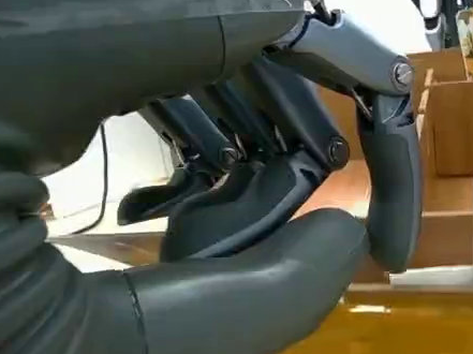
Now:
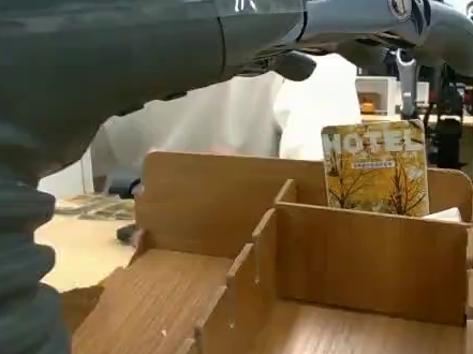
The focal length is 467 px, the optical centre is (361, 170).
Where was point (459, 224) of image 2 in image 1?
out of view
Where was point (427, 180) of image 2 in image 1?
out of view
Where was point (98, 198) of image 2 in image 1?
hidden
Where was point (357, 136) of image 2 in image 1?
out of view
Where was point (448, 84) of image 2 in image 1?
out of view
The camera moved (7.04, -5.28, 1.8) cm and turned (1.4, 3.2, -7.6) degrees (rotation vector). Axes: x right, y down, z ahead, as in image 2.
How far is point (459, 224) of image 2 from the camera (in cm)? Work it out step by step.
In image 1: out of view, so can't triangulate
Depth ≈ 21.6 cm
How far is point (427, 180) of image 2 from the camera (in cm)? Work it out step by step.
In image 1: out of view, so can't triangulate
Depth ≈ 24.3 cm
